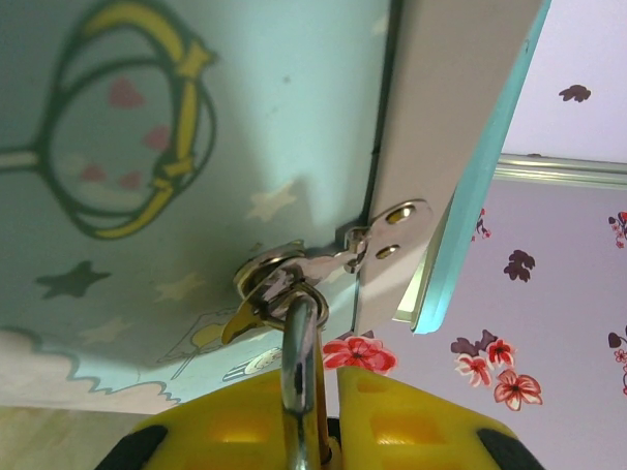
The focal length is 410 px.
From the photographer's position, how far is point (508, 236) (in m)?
0.701

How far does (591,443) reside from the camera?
57.3 cm

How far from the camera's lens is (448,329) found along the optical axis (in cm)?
64.6

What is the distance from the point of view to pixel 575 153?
2.296 ft

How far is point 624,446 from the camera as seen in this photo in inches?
22.44

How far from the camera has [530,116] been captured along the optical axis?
63.7 centimetres

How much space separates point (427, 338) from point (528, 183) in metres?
0.347

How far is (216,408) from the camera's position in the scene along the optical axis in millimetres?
69

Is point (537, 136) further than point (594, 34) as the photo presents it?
Yes

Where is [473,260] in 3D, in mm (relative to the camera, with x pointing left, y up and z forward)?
(-271, -44, 687)

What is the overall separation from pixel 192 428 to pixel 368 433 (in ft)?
0.088

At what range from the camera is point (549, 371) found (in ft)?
2.010

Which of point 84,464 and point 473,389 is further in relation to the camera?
point 473,389

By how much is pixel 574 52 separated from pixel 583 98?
0.311ft

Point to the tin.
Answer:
[190, 141]

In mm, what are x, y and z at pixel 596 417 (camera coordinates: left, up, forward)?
(-412, -266, 585)

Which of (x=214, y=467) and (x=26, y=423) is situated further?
(x=26, y=423)

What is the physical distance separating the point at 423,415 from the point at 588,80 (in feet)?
2.171
